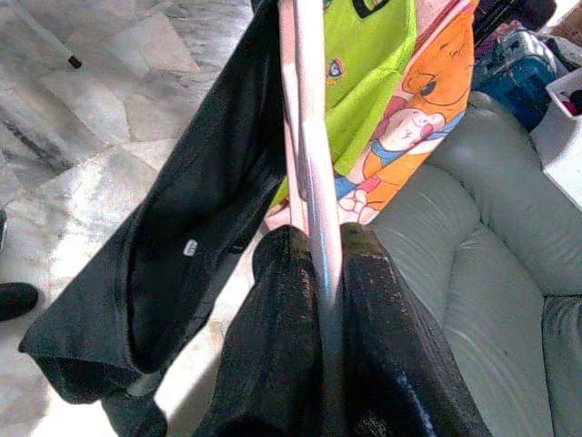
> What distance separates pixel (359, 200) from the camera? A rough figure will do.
about 70 centimetres
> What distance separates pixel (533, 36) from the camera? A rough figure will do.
about 118 centimetres
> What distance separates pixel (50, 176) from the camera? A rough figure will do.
about 83 centimetres
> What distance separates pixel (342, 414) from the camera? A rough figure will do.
about 6 centimetres
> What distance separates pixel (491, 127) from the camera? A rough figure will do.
about 87 centimetres
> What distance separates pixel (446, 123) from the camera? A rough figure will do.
about 59 centimetres
